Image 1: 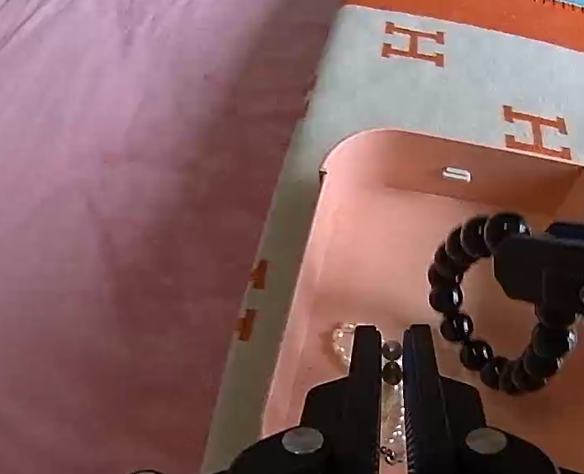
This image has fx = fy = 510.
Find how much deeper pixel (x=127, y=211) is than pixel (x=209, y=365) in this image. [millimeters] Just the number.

76

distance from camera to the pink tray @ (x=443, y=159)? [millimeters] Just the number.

249

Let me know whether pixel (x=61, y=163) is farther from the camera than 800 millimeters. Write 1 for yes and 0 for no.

0

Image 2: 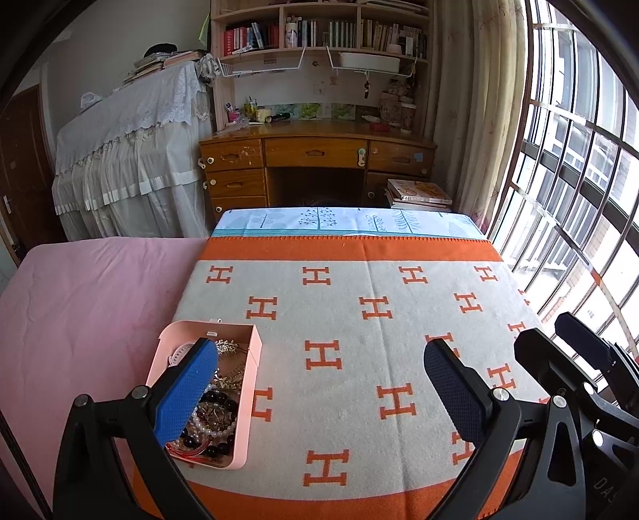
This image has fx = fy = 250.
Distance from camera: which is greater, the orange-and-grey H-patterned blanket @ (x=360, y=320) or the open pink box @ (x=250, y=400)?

orange-and-grey H-patterned blanket

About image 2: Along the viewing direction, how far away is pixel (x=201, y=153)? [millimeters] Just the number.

1046

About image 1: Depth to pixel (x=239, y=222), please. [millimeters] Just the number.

434

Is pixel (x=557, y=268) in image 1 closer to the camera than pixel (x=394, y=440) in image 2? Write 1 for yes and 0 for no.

1

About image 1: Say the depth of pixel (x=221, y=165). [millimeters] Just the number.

467

